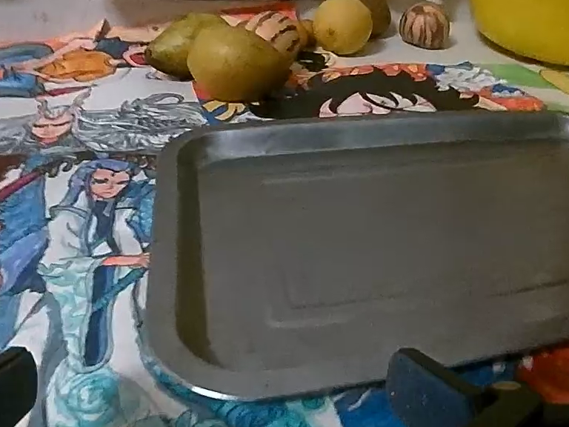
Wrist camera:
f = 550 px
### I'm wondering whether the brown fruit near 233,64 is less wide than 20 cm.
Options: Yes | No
Yes

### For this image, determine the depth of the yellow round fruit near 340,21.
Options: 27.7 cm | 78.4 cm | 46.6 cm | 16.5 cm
46.6 cm

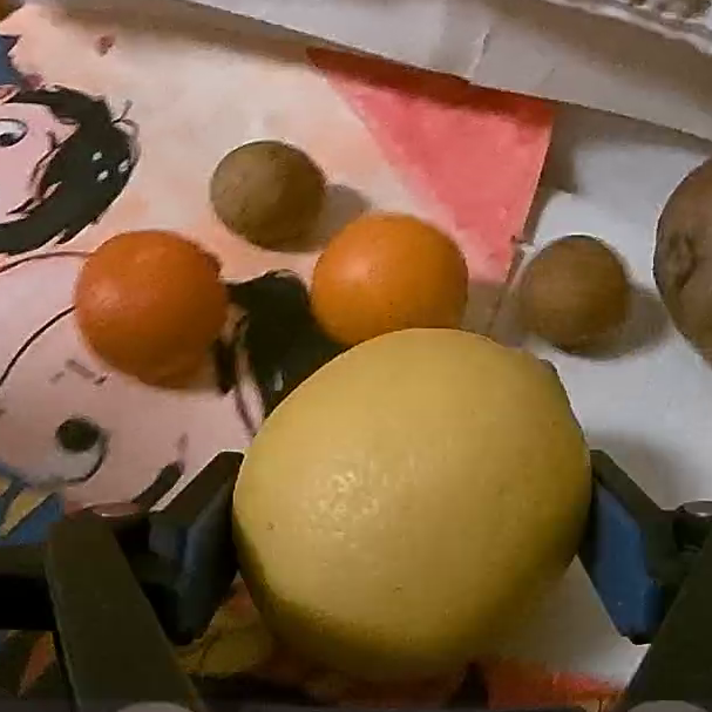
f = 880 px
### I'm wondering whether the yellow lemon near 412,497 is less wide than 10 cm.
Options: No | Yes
Yes

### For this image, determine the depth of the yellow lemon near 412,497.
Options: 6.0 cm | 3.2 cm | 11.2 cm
11.2 cm

